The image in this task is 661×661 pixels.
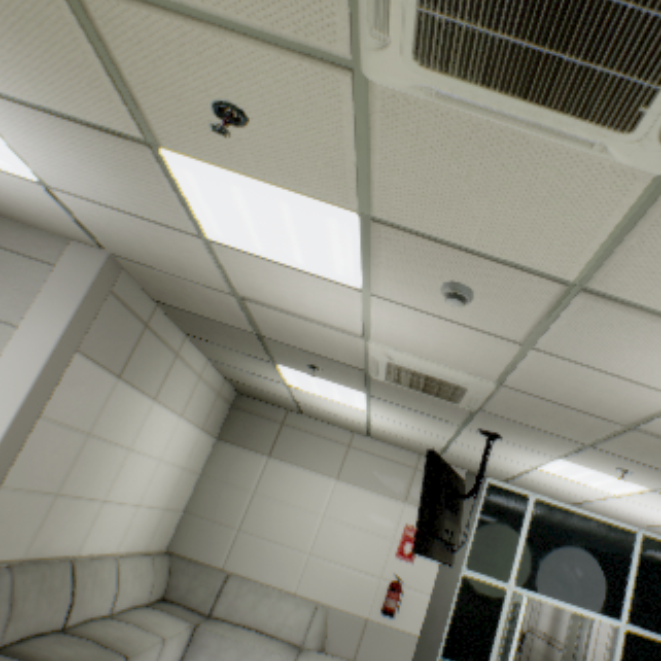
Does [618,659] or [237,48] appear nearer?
[237,48]

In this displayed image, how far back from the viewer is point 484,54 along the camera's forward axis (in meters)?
1.62

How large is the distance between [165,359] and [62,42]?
4.67 meters

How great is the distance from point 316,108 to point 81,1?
32.0 inches

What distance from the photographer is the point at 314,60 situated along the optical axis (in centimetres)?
203

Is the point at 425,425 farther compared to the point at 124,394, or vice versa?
the point at 425,425

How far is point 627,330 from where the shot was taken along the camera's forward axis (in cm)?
300

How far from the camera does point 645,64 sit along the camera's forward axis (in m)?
1.42

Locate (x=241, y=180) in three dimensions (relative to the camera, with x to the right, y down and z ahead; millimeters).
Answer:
(-379, -699, 3077)

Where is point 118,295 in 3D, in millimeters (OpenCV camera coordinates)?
(-1598, -313, 5576)

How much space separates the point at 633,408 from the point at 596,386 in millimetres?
392

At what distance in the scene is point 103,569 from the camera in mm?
7035

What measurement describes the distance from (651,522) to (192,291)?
6482 millimetres

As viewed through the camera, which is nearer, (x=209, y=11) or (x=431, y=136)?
(x=209, y=11)

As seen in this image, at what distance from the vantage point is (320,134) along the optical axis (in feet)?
7.99

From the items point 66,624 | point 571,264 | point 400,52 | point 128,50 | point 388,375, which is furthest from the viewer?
point 66,624

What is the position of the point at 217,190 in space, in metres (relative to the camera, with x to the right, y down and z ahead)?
(-0.52, -0.69, 3.30)

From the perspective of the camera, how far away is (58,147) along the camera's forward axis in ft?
11.6

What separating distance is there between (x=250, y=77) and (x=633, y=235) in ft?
4.80

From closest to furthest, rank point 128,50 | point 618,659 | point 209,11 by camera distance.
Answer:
point 209,11, point 128,50, point 618,659

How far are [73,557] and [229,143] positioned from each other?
510 centimetres

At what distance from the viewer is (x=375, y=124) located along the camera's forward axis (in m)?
2.22

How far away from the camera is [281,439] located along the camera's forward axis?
976 cm
